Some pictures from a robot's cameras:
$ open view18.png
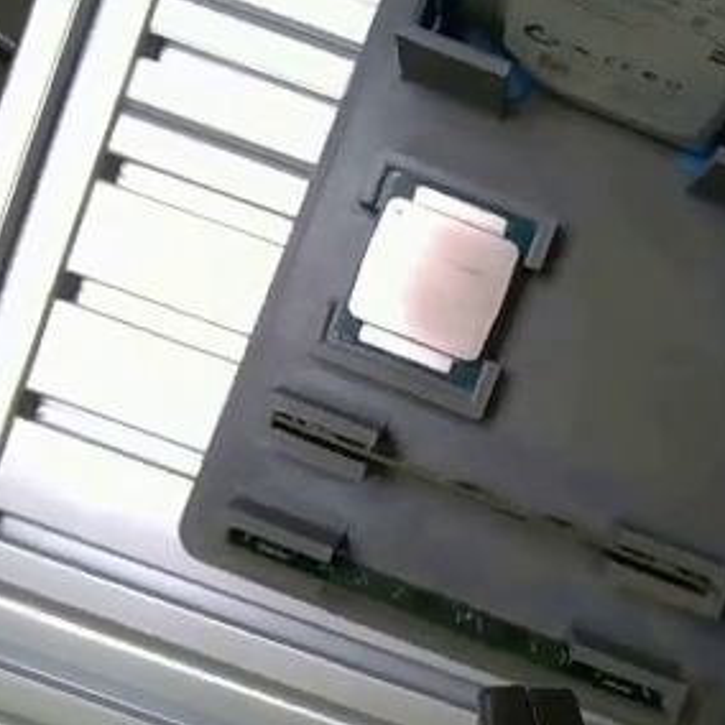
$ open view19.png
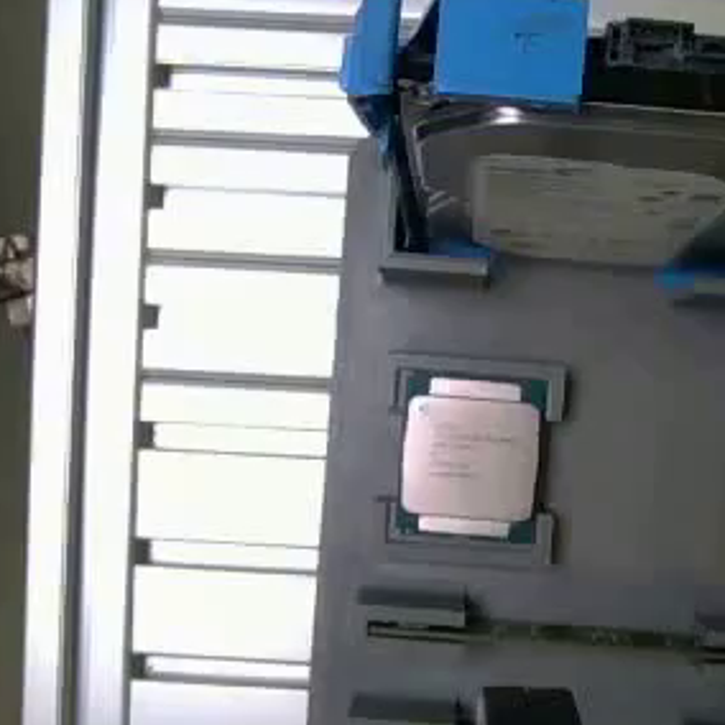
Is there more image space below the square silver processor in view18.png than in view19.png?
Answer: Yes
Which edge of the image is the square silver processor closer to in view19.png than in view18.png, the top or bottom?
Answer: Bottom
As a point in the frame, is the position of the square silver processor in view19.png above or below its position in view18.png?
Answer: Below
